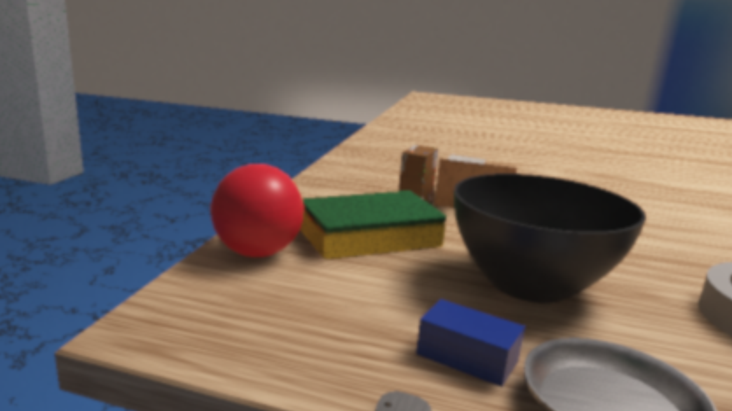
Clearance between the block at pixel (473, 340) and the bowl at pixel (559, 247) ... 2 inches
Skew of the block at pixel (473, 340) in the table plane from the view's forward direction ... 62°
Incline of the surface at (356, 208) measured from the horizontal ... 0°
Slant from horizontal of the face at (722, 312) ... 90°
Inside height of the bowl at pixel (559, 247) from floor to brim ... 3 inches
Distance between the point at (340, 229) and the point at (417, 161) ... 6 inches
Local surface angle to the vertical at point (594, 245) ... 8°
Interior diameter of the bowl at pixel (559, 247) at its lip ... 5 inches
